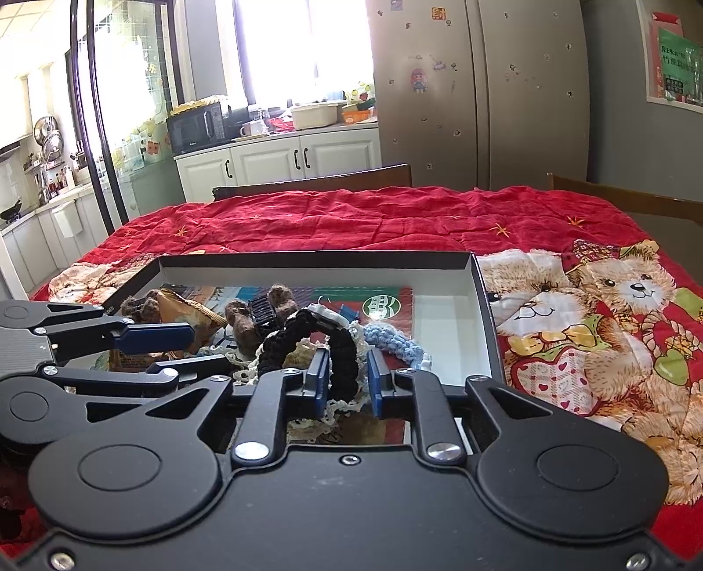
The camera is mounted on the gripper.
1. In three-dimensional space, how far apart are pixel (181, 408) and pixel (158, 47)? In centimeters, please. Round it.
259
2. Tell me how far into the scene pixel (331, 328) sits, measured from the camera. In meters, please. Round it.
0.15
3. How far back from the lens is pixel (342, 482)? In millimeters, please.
49
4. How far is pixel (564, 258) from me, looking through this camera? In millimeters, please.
277
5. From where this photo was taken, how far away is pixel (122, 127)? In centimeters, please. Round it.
149
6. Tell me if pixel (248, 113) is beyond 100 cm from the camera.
Yes
